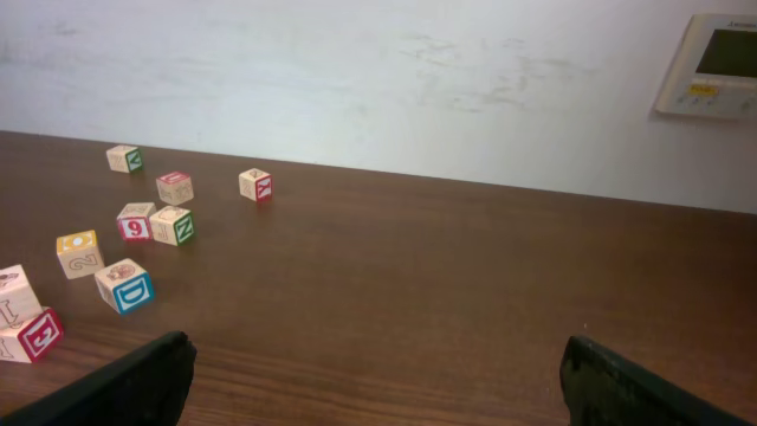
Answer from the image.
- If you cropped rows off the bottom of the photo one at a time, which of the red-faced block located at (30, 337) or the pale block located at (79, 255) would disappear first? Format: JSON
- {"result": "the red-faced block"}
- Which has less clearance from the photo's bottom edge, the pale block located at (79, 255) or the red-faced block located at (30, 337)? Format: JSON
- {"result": "the red-faced block"}
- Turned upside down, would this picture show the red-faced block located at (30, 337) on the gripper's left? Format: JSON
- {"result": "no"}
